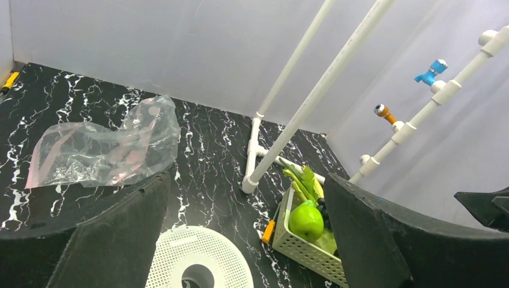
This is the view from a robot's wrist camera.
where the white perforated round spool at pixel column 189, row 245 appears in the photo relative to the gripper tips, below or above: below
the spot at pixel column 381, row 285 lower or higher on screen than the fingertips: lower
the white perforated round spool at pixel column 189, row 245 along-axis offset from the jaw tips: 7.3cm
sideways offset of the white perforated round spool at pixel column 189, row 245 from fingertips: left by 10.2cm
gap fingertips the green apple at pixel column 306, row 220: 44.4cm
